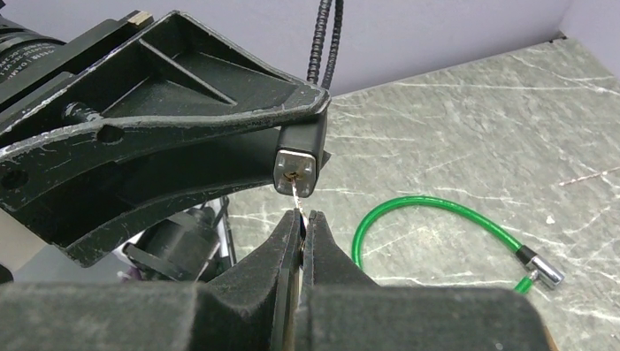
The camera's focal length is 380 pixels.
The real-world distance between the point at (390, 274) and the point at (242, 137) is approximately 38 cm.
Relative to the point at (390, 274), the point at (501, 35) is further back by 22 cm.
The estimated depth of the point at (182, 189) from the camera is 18 cm.
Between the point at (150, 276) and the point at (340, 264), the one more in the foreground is the point at (340, 264).
